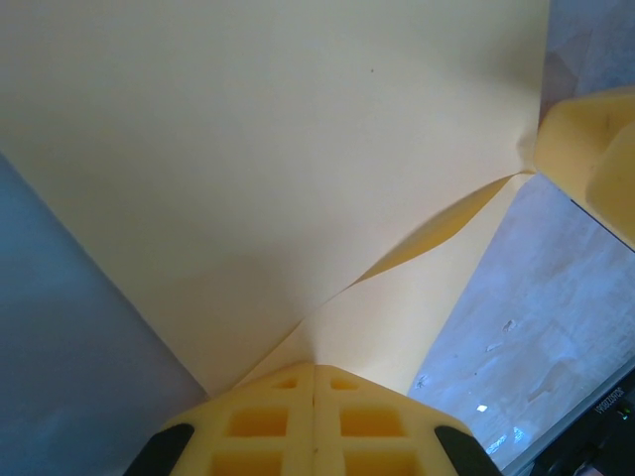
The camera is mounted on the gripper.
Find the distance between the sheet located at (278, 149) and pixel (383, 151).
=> About 23 millimeters, straight-line.
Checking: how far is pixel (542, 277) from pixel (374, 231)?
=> Best guess: 98 millimeters.
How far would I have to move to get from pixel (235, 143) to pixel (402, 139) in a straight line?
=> They're about 36 millimeters apart.
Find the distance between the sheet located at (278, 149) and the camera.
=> Close to 65 millimeters.
